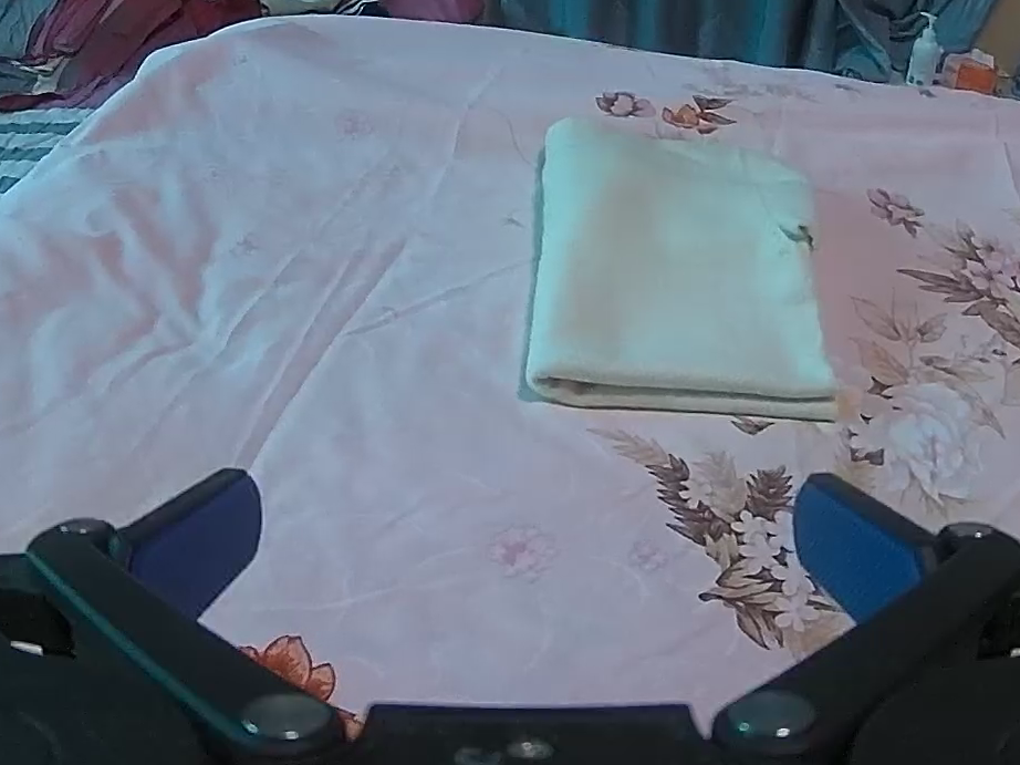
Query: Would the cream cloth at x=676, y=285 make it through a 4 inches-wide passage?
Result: no
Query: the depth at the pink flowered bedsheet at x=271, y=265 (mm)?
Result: 545
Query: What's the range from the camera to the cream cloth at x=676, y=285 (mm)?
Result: 492
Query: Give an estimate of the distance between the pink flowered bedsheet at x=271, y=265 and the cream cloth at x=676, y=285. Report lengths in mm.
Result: 270
